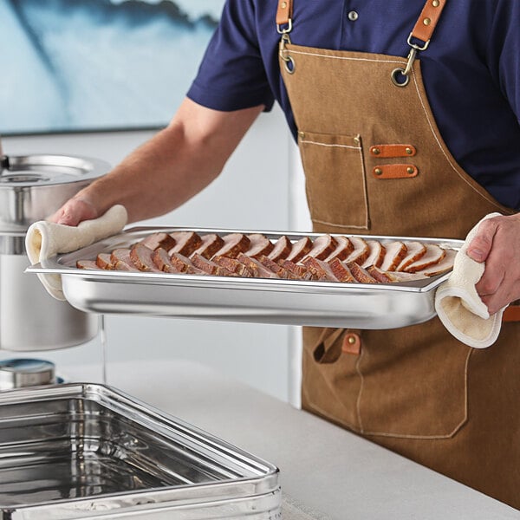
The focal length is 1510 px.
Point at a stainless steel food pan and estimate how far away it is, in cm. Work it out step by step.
Pixel: (243, 293)
Endpoints: (31, 269), (433, 303)
Apparent size = sqrt((433 - 31)**2 + (303 - 269)**2) = 403 px
Actual size ~ 51.2 cm
Distance = focal length * actual size / apparent size = 1510 * 51.2 / 403 = 191.8 cm
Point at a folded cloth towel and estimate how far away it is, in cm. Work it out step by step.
Pixel: (466, 300)
Endpoints: (468, 234), (471, 345)
Apparent size = sqrt((471 - 468)**2 + (345 - 234)**2) = 111 px
Actual size ~ 14.0 cm
Distance = focal length * actual size / apparent size = 1510 * 14.0 / 111 = 190.5 cm
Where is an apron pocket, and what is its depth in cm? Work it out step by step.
Pixel: (334, 179)
Endpoints: (321, 133), (348, 226)
Apparent size = sqrt((348 - 321)**2 + (226 - 133)**2) = 97 px
Actual size ~ 15.1 cm
Distance = focal length * actual size / apparent size = 1510 * 15.1 / 97 = 235.1 cm
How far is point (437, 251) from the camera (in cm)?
210.0
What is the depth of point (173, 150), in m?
2.57
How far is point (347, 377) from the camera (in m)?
2.42
